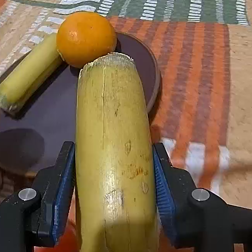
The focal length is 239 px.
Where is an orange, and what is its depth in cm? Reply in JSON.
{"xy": [85, 38], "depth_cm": 23.2}
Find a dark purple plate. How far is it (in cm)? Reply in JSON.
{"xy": [56, 122], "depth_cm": 22.4}
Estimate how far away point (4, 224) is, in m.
0.06
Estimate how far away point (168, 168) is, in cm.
9.3
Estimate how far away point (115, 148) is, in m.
0.10
